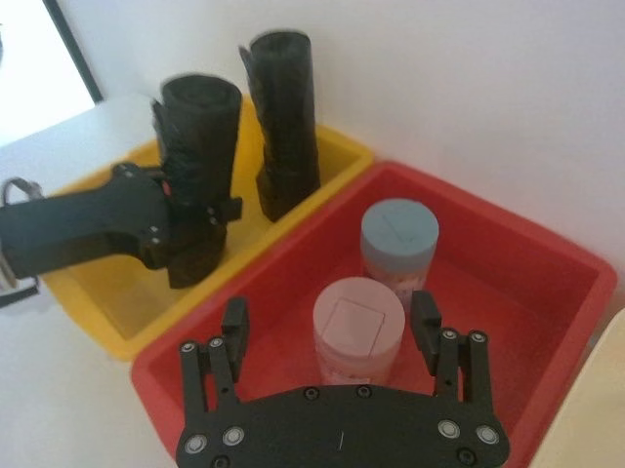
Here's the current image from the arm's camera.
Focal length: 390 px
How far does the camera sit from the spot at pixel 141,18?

468 mm

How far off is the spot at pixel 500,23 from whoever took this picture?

208 mm

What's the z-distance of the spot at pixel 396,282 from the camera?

252 mm

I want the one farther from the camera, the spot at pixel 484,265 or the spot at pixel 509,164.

The spot at pixel 484,265

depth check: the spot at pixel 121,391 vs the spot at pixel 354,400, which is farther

The spot at pixel 121,391

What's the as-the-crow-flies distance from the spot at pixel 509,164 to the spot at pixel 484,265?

82 mm

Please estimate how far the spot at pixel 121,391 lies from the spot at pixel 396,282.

212 mm

